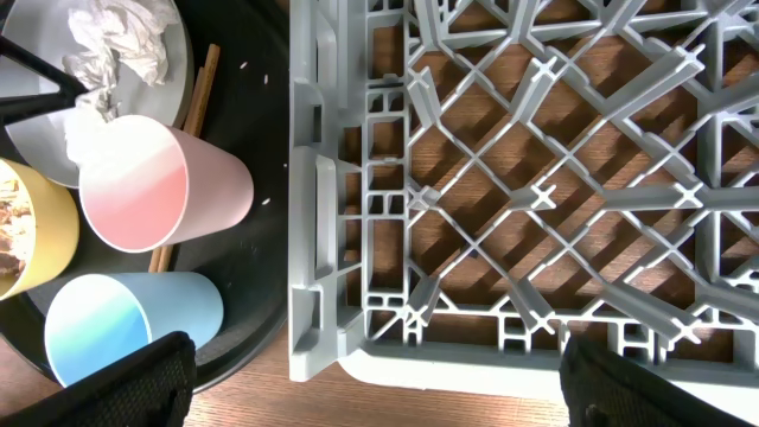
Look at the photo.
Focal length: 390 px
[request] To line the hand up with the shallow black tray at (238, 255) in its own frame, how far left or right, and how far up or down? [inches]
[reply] 4.2 in left; 3.2 in down
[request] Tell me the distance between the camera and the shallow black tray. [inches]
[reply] 11.6 in
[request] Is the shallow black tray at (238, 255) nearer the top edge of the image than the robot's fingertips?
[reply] yes
